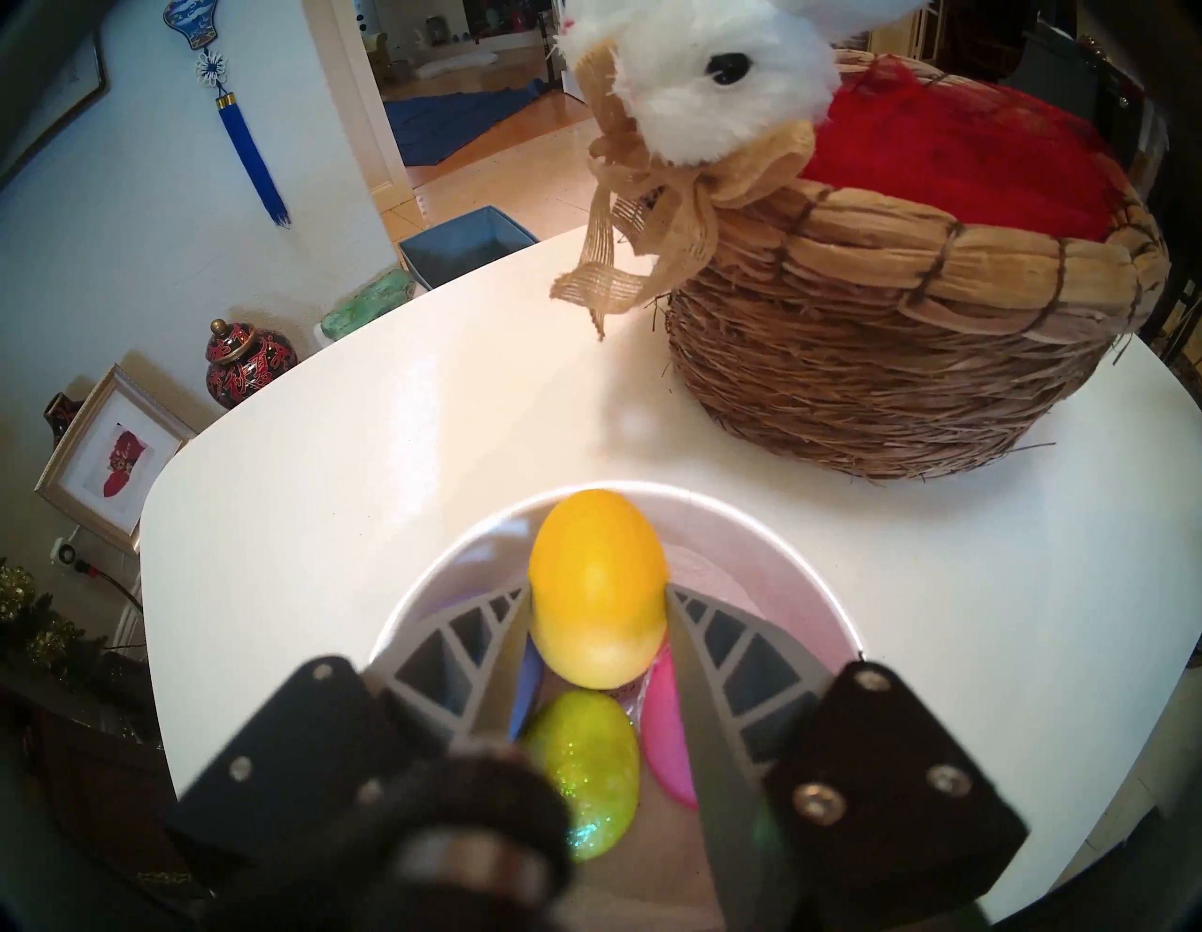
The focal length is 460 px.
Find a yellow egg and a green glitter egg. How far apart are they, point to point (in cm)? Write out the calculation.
Yellow egg: at (599, 585), depth ≈ 11.3 cm
Green glitter egg: at (584, 775), depth ≈ 10.1 cm
Difference across the image ≈ 4.3 cm
Depth difference = 11.3 − 10.1 = 1.2 cm
Straight-line distance = √(difference across the image² + depth difference²) = √(4.3² + 1.2²) = 4.5 cm
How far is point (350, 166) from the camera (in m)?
1.045
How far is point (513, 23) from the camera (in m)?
3.422
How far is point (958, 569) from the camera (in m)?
0.169
